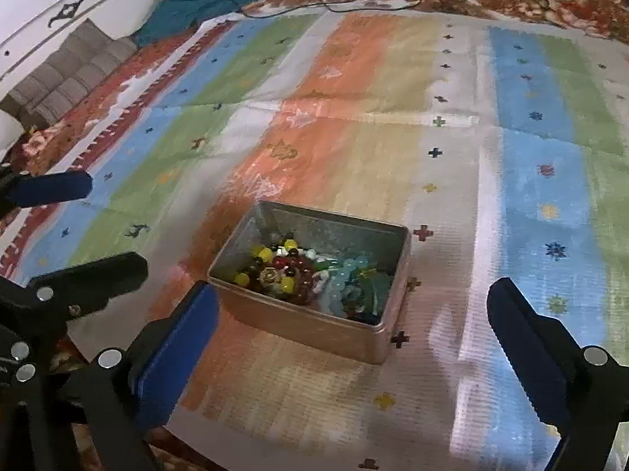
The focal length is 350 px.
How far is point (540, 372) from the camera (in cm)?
7.3
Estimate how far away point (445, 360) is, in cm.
24.1
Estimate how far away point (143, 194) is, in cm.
40.0
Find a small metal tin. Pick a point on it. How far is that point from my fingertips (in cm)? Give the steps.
Where the fingertips would meet: pixel (361, 288), depth ≈ 12.9 cm
Small metal tin: pixel (332, 234), depth ≈ 30.0 cm
Ahead = object depth - fingertip depth = 30.0 - 12.9 = 17.1 cm
Right of the fingertips ≈ -2.3 cm
Down from the fingertips ≈ 0.0 cm
Distance = √(ahead² + right² + down²) = √(17.1² + (-2.3)² + 0.0²) = 17.3 cm
